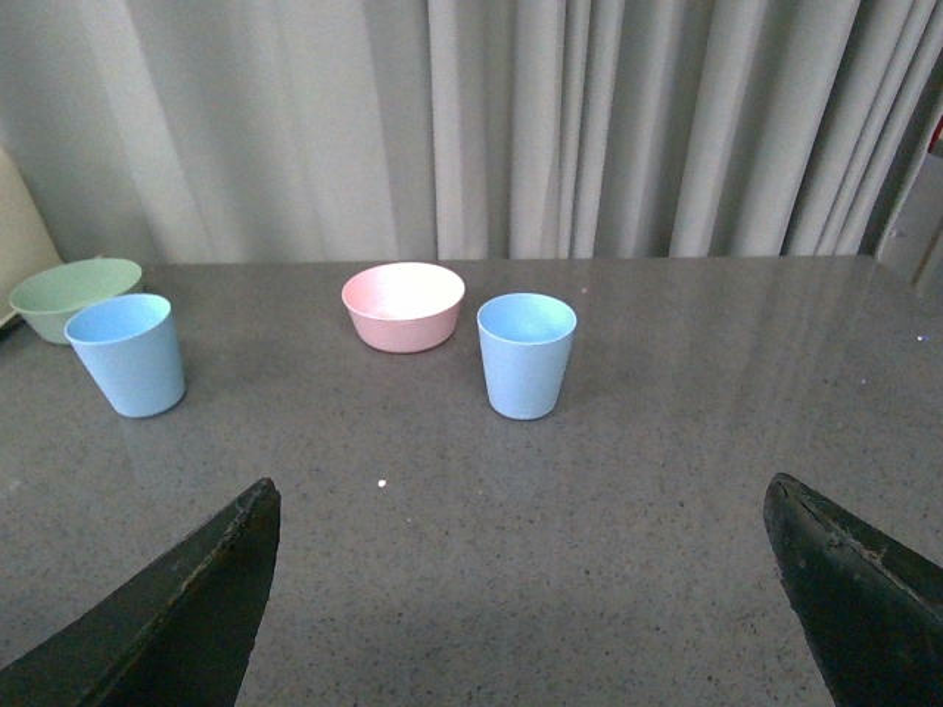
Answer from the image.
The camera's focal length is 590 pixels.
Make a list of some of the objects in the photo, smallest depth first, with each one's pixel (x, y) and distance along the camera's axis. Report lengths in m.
1. light blue cup: [128, 343]; 0.434 m
2. light blue cup: [525, 338]; 0.496 m
3. light green bowl: [47, 299]; 0.610 m
4. pink bowl: [400, 307]; 0.630 m

